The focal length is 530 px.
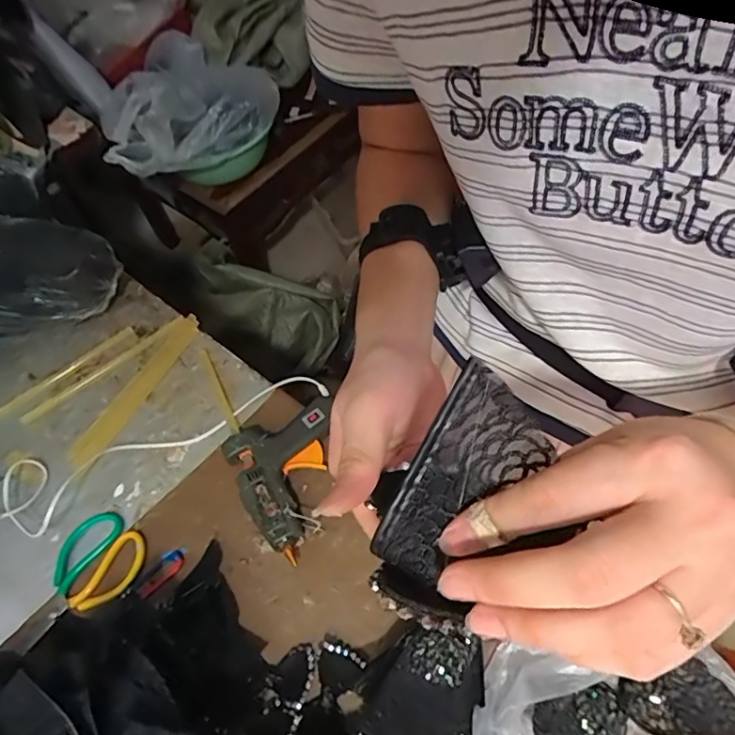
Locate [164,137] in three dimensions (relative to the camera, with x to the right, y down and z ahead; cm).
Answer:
(-40.8, -46.0, 106.4)

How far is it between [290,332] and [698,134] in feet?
3.815

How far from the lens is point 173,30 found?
1.200 meters

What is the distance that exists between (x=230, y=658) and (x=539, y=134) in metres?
0.563

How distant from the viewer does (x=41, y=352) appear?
32.46 inches

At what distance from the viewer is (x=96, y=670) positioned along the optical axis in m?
0.461

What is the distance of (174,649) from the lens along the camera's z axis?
1.624 ft

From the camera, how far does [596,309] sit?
12.77 inches

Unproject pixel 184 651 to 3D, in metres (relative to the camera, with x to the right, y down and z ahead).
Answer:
(-0.172, 0.267, 0.499)

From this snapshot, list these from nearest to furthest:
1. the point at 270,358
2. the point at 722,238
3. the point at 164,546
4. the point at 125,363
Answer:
the point at 722,238, the point at 164,546, the point at 125,363, the point at 270,358

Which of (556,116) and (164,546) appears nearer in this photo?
(556,116)

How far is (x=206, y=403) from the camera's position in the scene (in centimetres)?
75.5

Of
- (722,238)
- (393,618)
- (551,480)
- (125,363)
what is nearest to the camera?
(551,480)

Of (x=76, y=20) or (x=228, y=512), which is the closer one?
(x=228, y=512)

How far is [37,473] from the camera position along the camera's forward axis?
73.0cm

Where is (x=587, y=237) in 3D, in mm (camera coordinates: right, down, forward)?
(117, -69, 282)

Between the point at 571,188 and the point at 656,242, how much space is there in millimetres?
49

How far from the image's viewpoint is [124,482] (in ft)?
2.313

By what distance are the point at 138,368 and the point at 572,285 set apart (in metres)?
0.667

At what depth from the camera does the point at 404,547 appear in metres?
0.212

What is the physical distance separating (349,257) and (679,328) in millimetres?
1412

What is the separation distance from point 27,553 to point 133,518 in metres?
0.137
